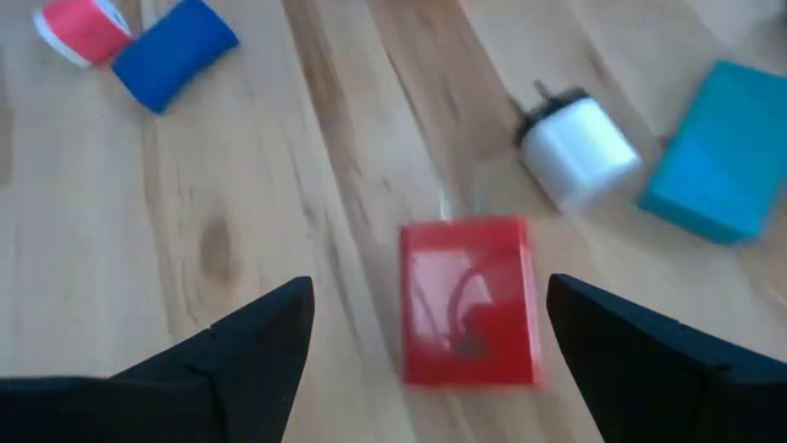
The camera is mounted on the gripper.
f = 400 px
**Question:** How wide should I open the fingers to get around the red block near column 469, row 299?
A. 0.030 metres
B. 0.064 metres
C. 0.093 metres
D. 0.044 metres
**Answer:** D.

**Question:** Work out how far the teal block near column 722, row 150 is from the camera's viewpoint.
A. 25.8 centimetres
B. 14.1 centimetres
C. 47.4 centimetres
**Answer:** B.

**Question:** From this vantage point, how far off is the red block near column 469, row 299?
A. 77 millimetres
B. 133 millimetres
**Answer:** B.

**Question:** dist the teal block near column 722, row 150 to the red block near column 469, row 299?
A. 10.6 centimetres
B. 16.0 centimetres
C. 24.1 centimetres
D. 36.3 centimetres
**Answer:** A.

